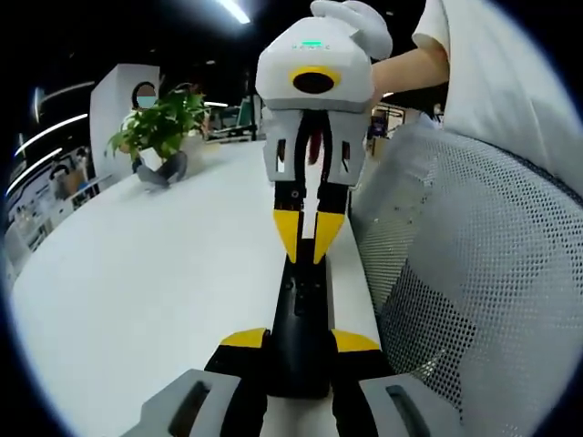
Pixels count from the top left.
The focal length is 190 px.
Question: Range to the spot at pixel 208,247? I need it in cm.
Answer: 21.2cm.

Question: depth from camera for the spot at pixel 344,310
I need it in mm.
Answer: 142mm.

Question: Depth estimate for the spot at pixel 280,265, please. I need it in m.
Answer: 0.189m.

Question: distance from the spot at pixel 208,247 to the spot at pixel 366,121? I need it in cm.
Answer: 21.1cm.

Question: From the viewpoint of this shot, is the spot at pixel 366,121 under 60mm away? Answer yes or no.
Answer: No.

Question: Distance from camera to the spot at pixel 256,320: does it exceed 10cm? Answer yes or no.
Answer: Yes.

